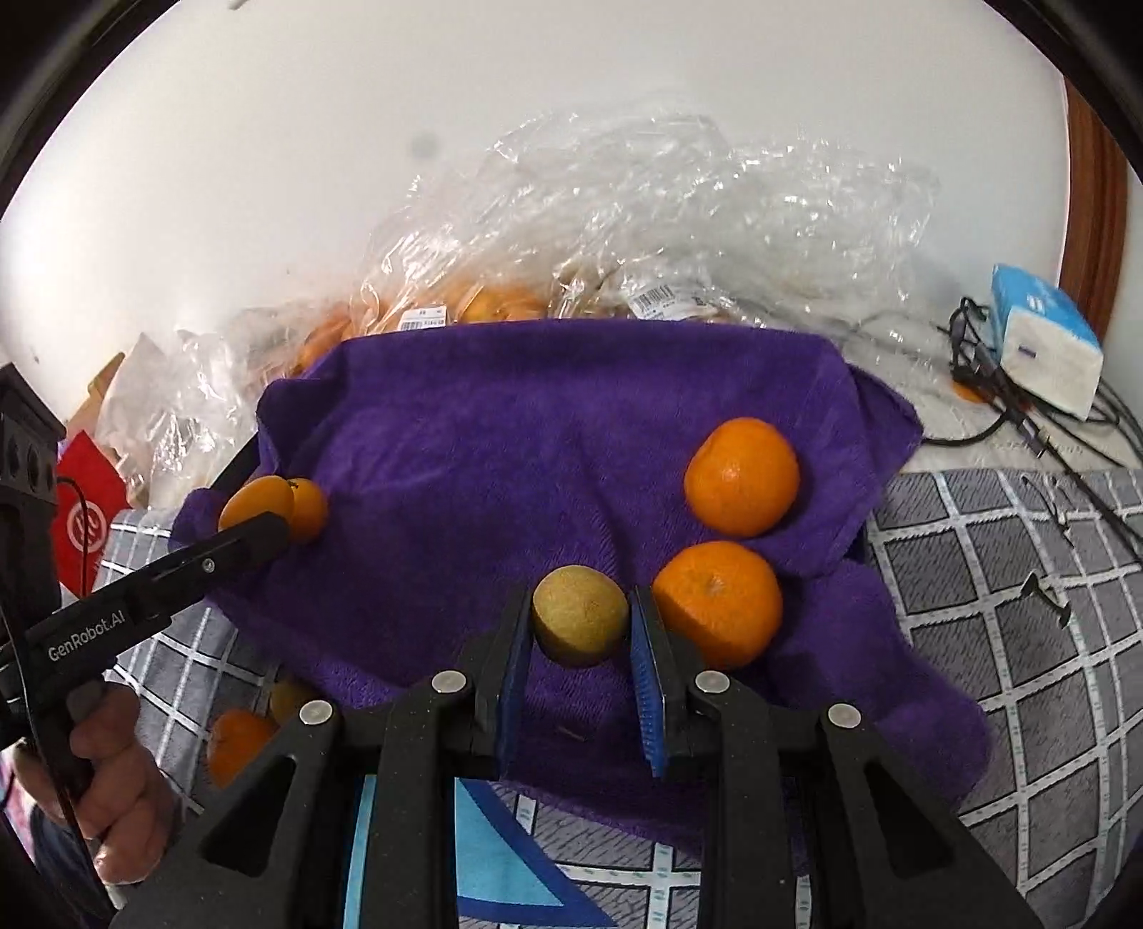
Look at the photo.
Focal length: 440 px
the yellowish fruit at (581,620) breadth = 2.4 cm.
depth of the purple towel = 21.6 cm.
